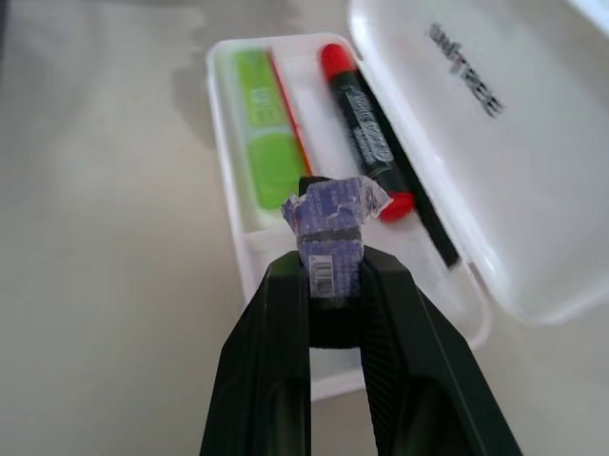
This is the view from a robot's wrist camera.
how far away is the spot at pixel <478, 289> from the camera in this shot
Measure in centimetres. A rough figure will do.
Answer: 14 centimetres
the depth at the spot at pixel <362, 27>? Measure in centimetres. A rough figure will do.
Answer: 21 centimetres
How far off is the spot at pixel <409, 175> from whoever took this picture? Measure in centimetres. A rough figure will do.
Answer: 16 centimetres
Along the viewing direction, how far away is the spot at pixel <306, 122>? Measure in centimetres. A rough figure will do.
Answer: 19 centimetres
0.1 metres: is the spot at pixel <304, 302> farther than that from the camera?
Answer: nope
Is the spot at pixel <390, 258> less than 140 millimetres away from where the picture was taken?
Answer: yep
